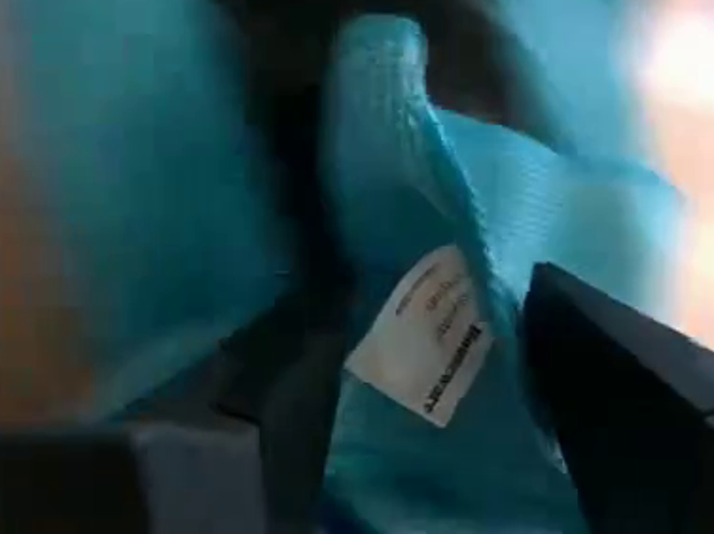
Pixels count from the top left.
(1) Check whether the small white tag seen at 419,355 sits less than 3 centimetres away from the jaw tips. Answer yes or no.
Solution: Yes
